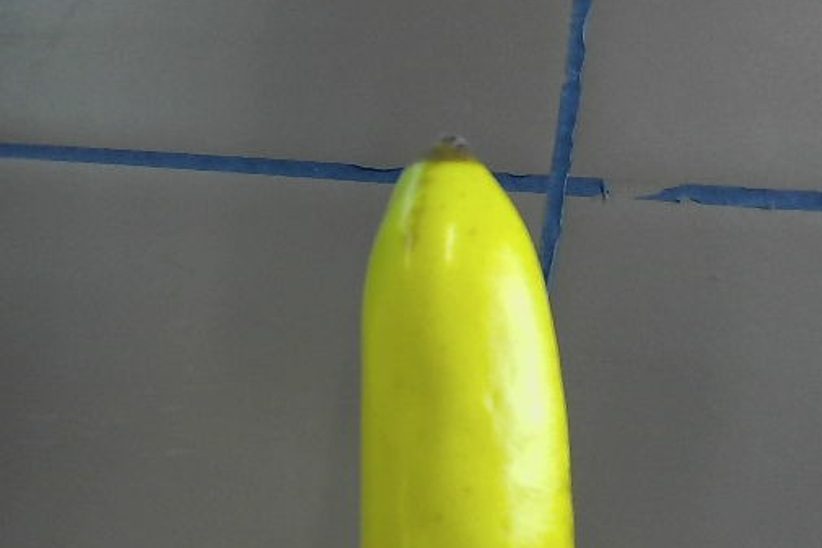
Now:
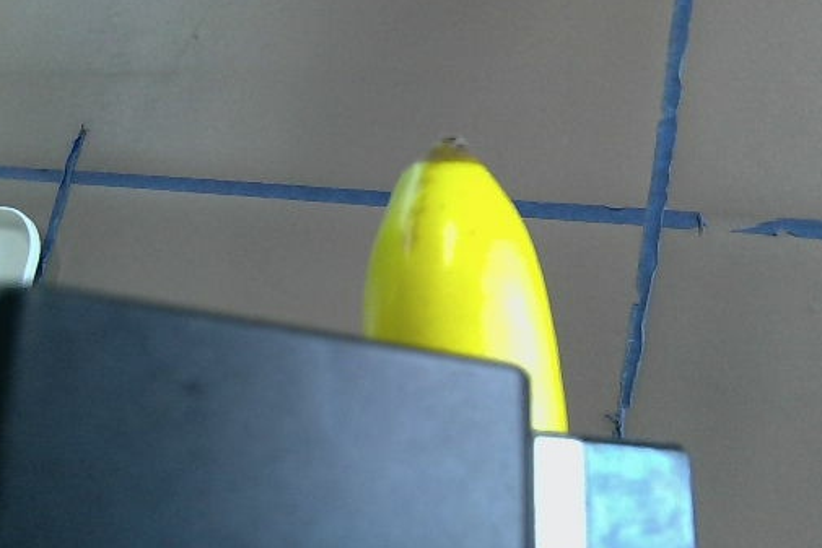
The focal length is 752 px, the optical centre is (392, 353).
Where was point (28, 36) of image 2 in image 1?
out of view
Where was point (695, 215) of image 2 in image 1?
[599, 182]
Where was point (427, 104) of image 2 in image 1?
[327, 68]
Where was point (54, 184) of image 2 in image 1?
out of view
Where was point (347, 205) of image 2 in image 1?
[245, 175]
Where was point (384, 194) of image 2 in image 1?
[284, 162]
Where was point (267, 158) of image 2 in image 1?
[161, 125]
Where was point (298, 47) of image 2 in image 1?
[193, 8]
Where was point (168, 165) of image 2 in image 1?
[56, 133]
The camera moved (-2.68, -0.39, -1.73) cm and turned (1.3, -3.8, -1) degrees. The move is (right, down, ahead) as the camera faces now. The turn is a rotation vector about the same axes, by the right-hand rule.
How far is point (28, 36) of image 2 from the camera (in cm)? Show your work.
Match in image 1: out of view, so can't triangulate
Depth: about 57.8 cm
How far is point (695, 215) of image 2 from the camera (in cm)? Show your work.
Match in image 1: (599, 182)
Lens distortion: small
With the camera's turn undone = (599, 182) rotated by (-1.3, 3.8, 1) degrees = (655, 201)
Disparity in x = 655 - 695 = -40 px
Pixels from centre = 655 - 392 = 263 px
Depth = (focal length * move right - pixels from centre * move ahead) / disparity = (752 * (-2.68) - 263 * (-1.73)) / (-40) = (-2015.36 - (-454.99)) / (-40) = -1560.37 / (-40) = 39.0 cm
